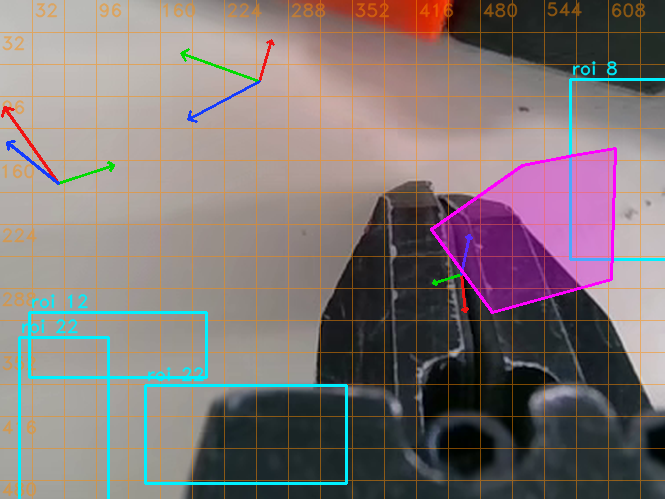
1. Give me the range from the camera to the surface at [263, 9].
112 millimeters
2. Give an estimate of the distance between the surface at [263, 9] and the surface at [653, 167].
70 millimeters
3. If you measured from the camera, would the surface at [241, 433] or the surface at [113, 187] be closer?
The surface at [241, 433]
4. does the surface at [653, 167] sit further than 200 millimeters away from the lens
No
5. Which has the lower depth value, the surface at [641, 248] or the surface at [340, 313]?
The surface at [340, 313]
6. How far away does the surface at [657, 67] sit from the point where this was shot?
107 millimeters
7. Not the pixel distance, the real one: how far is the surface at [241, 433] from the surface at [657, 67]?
93 millimeters
